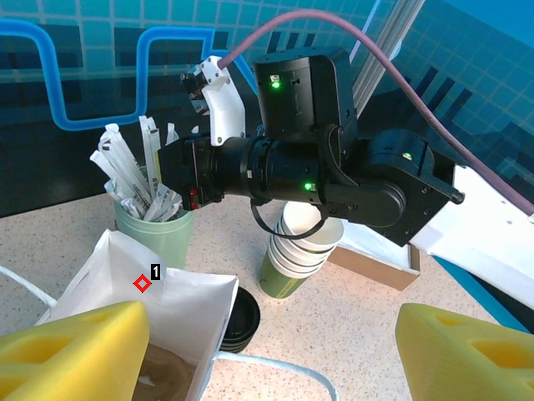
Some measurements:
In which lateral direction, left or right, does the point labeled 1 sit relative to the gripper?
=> left
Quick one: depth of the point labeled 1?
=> 0.26 metres
